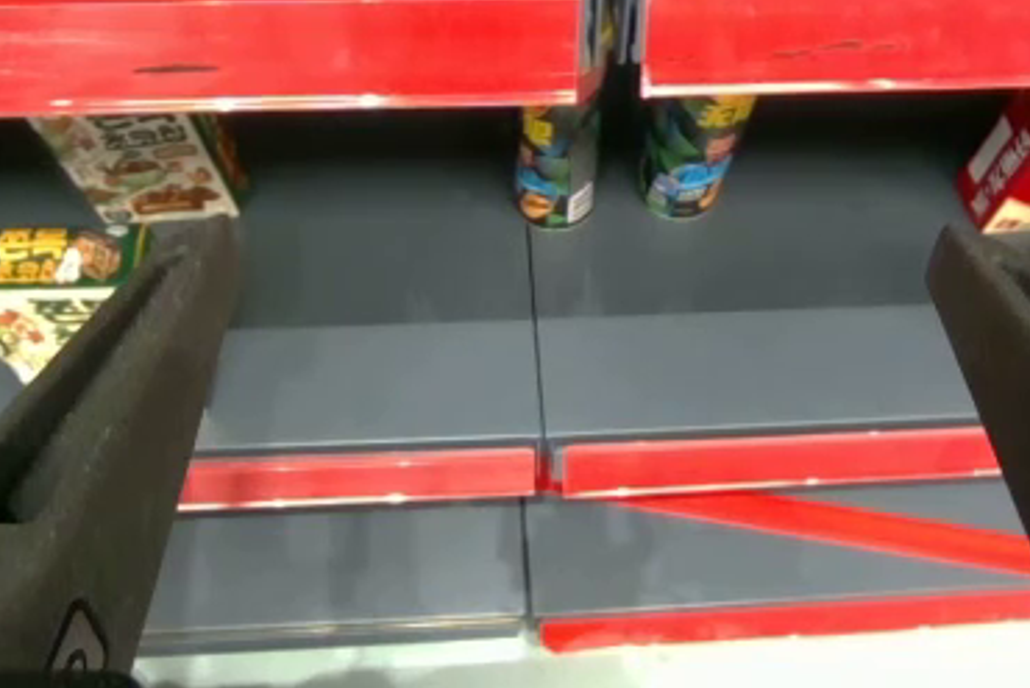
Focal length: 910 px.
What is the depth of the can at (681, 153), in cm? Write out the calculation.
Actual size: about 6.3 cm
Endpoints: (643, 147), (731, 161)
Size in the image = sqrt((731 - 643)^2 + (161 - 147)^2) = 89 px
Distance = focal length * actual size / size in the image = 910 * 6.3 / 89 = 64.4 cm
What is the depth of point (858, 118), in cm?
73.1
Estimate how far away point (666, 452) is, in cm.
60.6
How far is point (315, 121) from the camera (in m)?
0.727
